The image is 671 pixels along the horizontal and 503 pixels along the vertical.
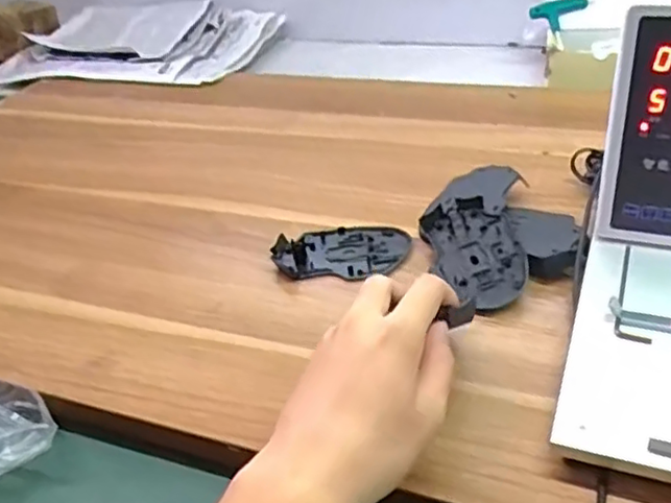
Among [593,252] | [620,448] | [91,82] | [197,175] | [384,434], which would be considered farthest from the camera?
[91,82]

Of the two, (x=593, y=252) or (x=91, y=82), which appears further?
(x=91, y=82)

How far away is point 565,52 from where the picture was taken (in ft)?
2.789

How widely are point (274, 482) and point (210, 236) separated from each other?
0.334m

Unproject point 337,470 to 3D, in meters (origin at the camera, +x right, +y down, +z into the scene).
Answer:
(0.001, 0.101, 0.313)

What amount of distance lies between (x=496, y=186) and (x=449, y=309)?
0.237m

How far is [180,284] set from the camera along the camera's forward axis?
22.84 inches

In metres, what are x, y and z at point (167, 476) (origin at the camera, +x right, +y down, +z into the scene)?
(-0.109, 0.146, 0.440)

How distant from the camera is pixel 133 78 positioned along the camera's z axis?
40.69 inches

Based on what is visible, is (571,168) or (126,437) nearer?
(126,437)

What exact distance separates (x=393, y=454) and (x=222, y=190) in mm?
420

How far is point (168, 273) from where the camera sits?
0.593m

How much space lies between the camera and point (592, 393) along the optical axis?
401 millimetres

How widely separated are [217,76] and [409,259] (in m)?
0.548

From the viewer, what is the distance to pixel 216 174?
2.283ft

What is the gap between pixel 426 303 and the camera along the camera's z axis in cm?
36.2

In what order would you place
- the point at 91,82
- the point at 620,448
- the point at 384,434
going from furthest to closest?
the point at 91,82 → the point at 620,448 → the point at 384,434

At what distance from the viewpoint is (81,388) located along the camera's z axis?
1.607 feet

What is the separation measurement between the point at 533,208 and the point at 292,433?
356 millimetres

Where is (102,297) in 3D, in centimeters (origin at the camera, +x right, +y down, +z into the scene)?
(-20.5, 4.1, 59.8)

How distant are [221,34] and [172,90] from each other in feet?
0.662

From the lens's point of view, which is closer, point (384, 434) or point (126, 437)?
point (384, 434)

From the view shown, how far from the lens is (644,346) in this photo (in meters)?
0.427
